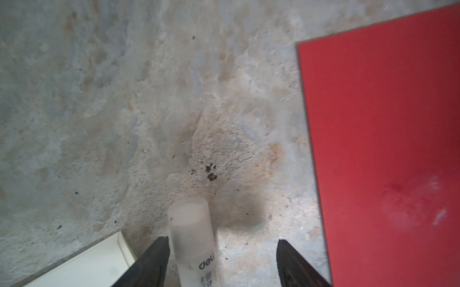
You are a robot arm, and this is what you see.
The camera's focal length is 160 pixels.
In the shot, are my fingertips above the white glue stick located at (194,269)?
yes
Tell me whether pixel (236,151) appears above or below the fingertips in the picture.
above
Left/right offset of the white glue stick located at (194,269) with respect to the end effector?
1.5 centimeters left
